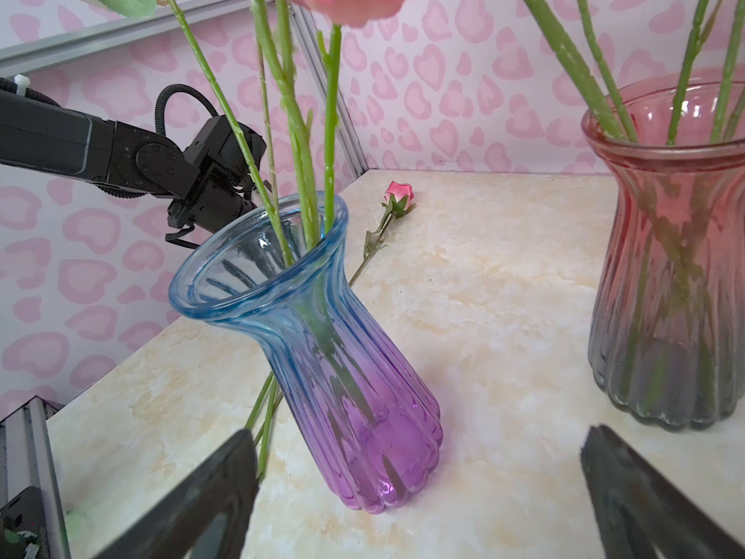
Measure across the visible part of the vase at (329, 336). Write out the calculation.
Physical size ≈ 22.6 cm
Endpoints: (232, 223), (437, 462)
Size in pixels = sqrt((437 - 232)^2 + (462 - 223)^2) = 315 px
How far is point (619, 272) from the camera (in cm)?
23.0
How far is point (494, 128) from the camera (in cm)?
65.7
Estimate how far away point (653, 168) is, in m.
0.160
